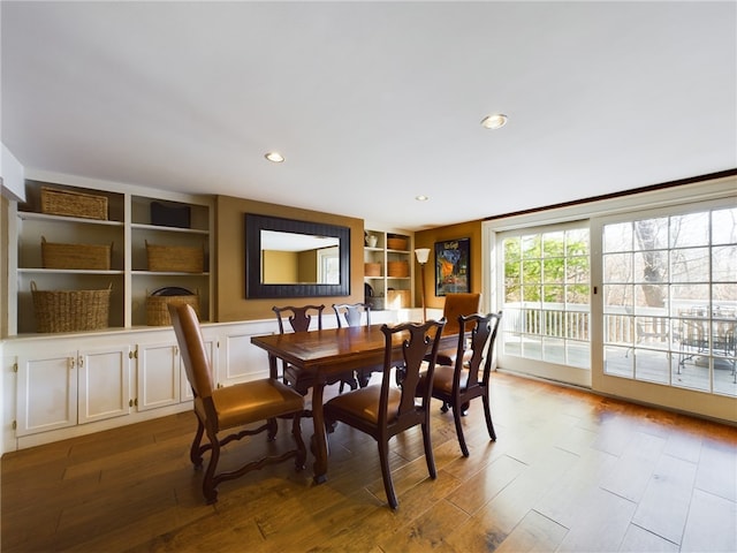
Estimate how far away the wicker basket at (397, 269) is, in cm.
509.8
